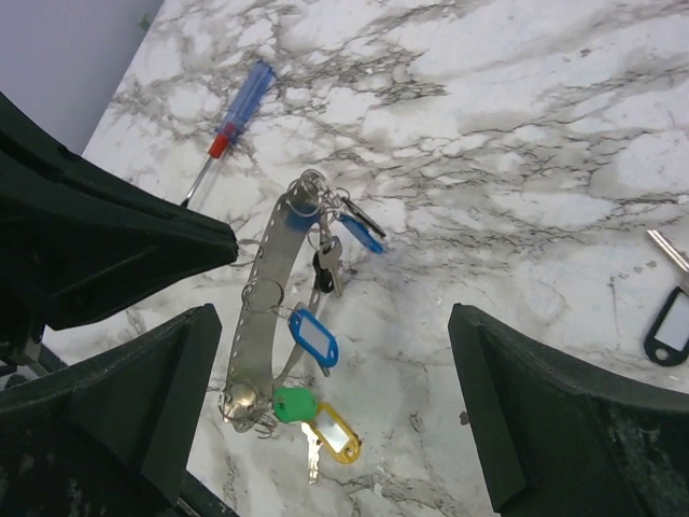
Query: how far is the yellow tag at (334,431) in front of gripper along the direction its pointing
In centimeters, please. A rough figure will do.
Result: 2
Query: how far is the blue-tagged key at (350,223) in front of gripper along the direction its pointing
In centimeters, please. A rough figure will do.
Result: 12
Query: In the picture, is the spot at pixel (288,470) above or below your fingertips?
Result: below
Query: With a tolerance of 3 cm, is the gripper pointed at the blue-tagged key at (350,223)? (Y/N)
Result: N
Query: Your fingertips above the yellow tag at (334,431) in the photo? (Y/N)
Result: Y
